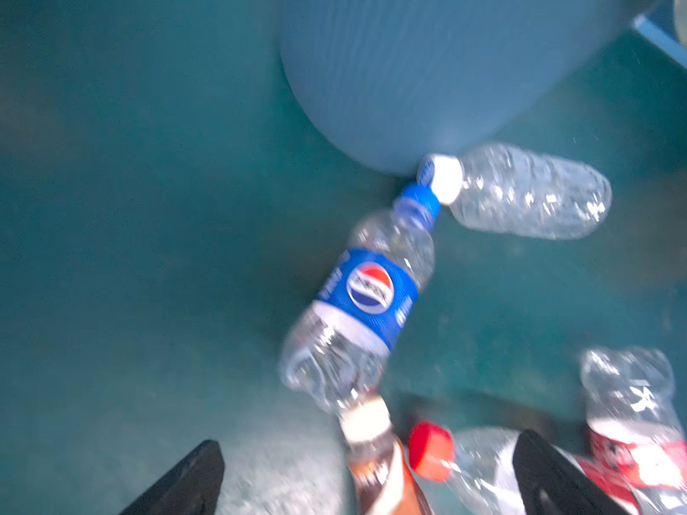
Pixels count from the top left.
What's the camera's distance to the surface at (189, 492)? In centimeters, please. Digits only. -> 7.4
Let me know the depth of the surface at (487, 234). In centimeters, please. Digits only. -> 26.7
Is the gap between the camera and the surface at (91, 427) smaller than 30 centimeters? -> Yes
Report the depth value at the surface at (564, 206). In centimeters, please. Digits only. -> 22.0
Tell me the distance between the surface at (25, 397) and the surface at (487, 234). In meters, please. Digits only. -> 0.340
